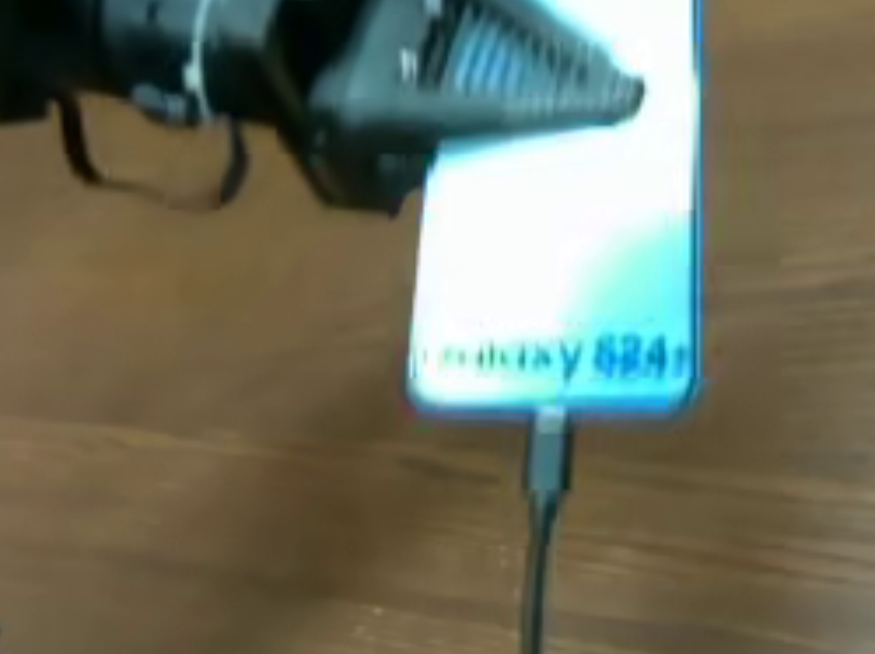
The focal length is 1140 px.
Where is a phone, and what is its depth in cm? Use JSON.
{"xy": [561, 250], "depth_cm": 28.7}
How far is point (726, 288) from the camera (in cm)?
54.7
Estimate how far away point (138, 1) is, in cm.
31.7
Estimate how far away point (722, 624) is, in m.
0.440
